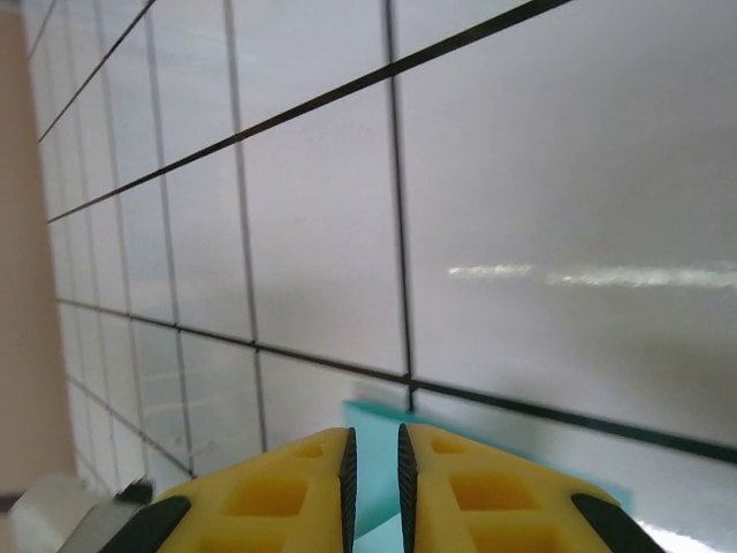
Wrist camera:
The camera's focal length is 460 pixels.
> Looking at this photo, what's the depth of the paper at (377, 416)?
That's 16.0 centimeters.
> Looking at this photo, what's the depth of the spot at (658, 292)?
That's 9.5 centimeters.
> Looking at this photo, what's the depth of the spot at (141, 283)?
That's 33.9 centimeters.
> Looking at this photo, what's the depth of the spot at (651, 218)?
That's 9.5 centimeters.
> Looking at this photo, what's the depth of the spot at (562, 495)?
That's 6.2 centimeters.
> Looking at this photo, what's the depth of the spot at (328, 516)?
That's 6.2 centimeters.
